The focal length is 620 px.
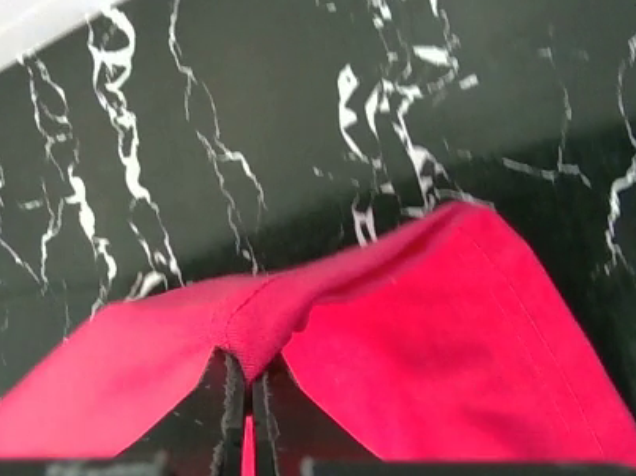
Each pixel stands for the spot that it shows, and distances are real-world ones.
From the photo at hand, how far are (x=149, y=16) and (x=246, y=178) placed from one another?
0.292 feet

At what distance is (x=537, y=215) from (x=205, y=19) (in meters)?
0.156

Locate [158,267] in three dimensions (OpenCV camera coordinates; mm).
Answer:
(-72, 13, 273)

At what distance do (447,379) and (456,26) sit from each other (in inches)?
4.87

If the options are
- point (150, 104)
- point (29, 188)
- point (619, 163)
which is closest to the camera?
point (619, 163)

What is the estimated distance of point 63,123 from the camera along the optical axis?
293 millimetres

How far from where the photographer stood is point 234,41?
25.9 cm

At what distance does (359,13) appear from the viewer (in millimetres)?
240

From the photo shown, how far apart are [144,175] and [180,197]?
0.073 feet

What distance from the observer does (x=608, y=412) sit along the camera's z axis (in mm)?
207

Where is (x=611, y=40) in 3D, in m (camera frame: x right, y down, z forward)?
(0.093, -0.063, 0.210)

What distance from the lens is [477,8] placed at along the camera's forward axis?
0.225 metres

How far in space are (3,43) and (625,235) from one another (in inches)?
10.92

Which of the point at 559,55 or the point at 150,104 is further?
the point at 150,104

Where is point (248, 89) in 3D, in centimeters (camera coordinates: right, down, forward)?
(-2.9, -6.1, 25.6)

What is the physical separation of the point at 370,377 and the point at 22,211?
0.661 ft

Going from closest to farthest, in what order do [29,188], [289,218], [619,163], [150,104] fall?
1. [619,163]
2. [289,218]
3. [150,104]
4. [29,188]

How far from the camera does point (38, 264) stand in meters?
0.299

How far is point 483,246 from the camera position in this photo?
0.718 ft

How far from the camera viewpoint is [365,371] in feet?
0.690

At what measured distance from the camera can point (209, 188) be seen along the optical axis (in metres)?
0.264

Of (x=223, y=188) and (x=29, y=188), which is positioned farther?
(x=29, y=188)

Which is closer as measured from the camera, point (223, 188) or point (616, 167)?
point (616, 167)
